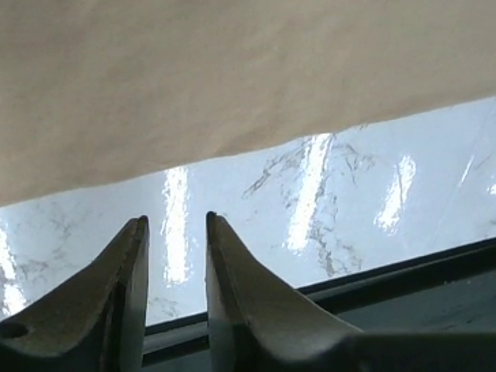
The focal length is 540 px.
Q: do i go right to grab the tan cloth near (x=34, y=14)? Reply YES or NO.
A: NO
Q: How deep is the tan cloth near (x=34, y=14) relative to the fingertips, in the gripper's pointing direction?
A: roughly 0.072 metres
